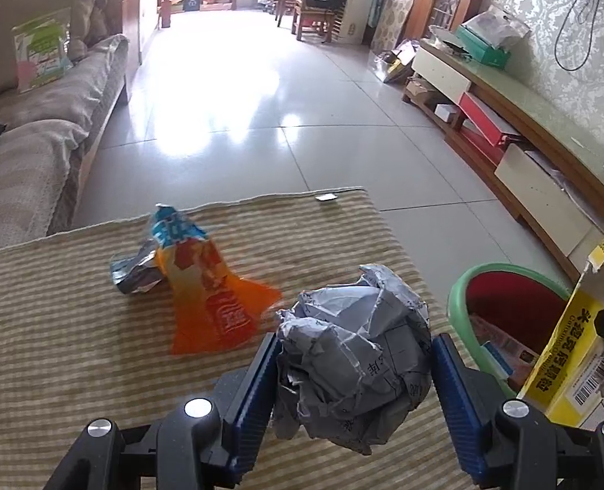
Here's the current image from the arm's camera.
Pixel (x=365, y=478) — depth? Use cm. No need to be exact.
23cm
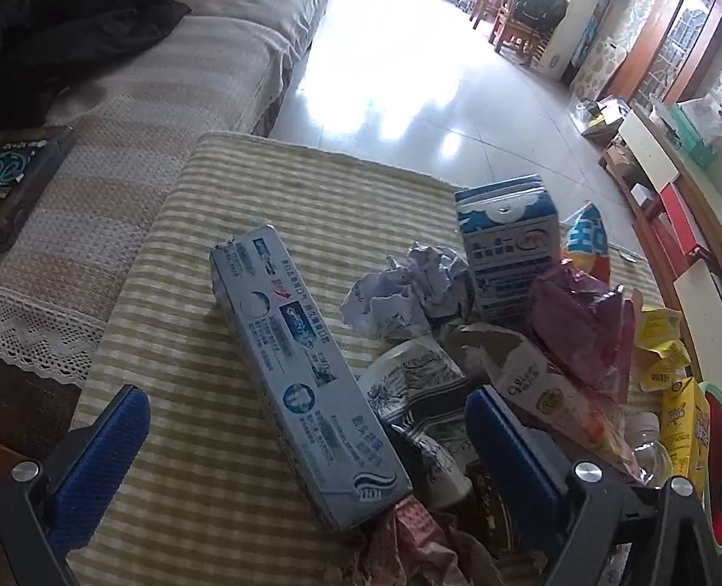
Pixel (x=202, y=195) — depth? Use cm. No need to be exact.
27cm
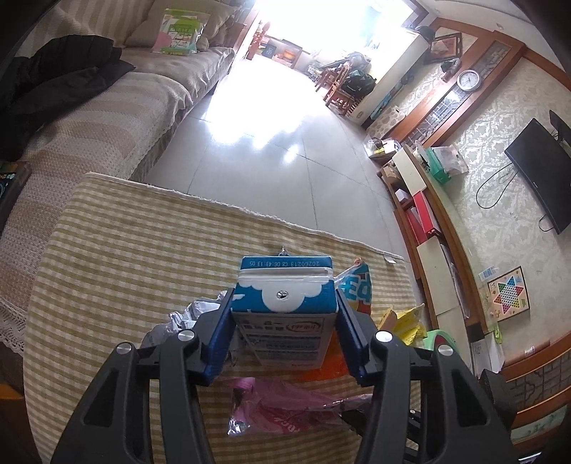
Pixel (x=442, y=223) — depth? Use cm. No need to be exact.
114cm
